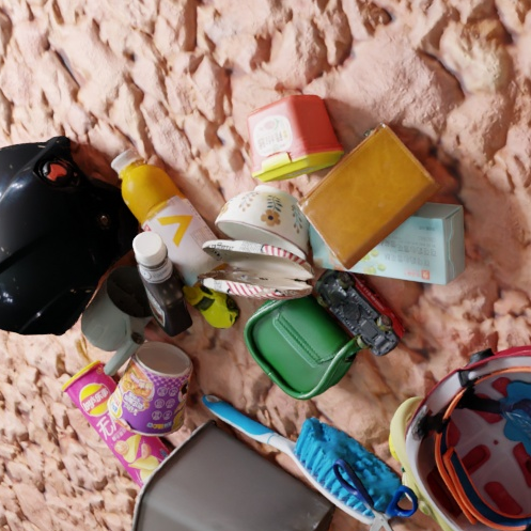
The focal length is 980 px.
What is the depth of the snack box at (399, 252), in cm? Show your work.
Edges: (310, 243), (464, 243)
True size ≈ 16.9 cm
Size in pixels = 464 - 310 = 154 px
Distance from the camera = focal length × true size / size in pixels = 980 × 16.9 / 154 = 107.5 cm
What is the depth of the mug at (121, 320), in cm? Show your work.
Edges: (132, 265), (109, 375)
True size ≈ 15.4 cm
Size in pixels = √((132 - 109)² + (375 - 265)²) = 112 px
Distance from the camera = focal length × true size / size in pixels = 980 × 15.4 / 112 = 134.8 cm
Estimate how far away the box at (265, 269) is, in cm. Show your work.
Edges: (204, 250), (314, 269)
True size ≈ 13.0 cm
Size in pixels = √((314 - 204)² + (269 - 250)²) = 112 px
Distance from the camera = focal length × true size / size in pixels = 980 × 13.0 / 112 = 113.8 cm
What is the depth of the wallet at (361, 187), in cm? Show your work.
Edges: (319, 234), (412, 153)
True size ≈ 13.1 cm
Size in pixels = √((412 - 319)² + (234 - 153)²) = 123 px
Distance from the camera = focal length × true size / size in pixels = 980 × 13.1 / 123 = 104.4 cm
